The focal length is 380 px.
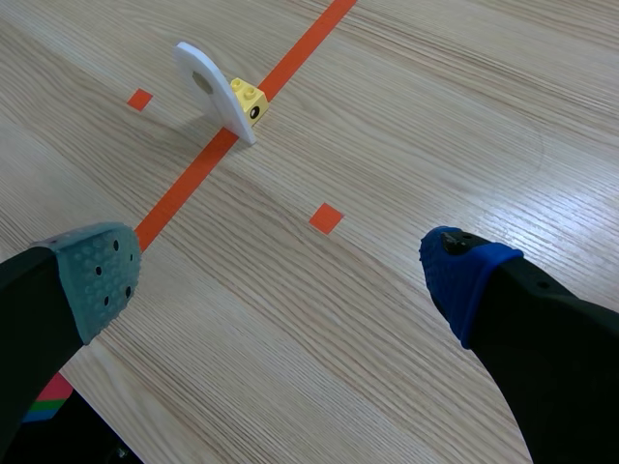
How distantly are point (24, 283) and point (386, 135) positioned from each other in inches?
10.82

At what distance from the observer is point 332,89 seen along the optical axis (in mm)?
330

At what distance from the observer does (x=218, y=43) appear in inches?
14.40

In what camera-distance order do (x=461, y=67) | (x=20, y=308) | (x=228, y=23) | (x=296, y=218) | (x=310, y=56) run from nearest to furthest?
(x=20, y=308) < (x=296, y=218) < (x=461, y=67) < (x=310, y=56) < (x=228, y=23)

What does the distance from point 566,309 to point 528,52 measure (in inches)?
12.95

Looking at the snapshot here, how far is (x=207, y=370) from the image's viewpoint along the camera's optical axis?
0.872 feet

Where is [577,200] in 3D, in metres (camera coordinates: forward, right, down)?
(0.270, 0.190, -0.021)

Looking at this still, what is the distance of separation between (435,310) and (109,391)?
239mm

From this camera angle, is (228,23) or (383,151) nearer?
(383,151)

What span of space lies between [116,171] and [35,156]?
0.298 ft

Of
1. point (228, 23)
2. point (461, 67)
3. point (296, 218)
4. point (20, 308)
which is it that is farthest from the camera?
point (228, 23)

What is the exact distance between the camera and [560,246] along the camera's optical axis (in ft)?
0.86

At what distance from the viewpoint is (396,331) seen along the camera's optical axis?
0.26 m

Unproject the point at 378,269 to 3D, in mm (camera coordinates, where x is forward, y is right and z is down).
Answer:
(274, 46, 28)

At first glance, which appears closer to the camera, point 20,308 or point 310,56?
point 20,308

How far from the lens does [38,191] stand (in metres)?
0.34

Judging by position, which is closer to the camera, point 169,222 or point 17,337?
point 17,337

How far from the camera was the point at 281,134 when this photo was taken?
321mm

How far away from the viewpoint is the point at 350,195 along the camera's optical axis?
0.29 m

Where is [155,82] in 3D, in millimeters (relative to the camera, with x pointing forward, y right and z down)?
(359, -153, -141)

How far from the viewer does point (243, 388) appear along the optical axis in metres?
0.26

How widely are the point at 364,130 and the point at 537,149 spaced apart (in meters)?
0.13

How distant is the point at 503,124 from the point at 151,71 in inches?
12.74
